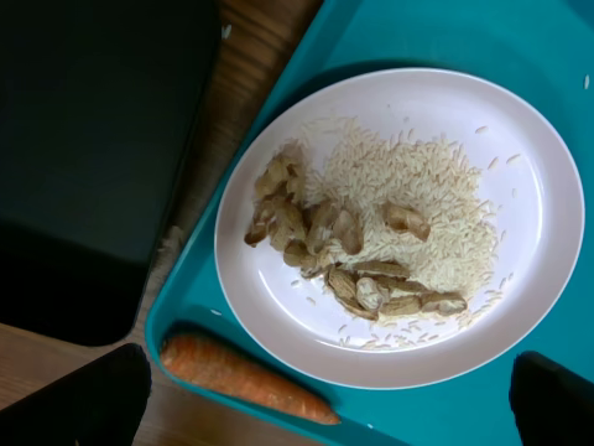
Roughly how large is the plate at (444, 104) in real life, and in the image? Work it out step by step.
True size ≈ 18.1 cm
Opposite edges: (215, 228), (583, 228)
Size in the image = 583 - 215 = 368 px
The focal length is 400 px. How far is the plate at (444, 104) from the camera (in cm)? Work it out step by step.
Distance = focal length × true size / size in the image = 400 × 18.1 / 368 = 19.7 cm
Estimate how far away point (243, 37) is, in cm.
18.1
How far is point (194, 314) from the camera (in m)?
0.244
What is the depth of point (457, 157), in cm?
19.7
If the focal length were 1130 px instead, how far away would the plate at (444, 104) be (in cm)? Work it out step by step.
Distance = focal length × true size / size in the image = 1130 × 18.1 / 368 = 55.6 cm
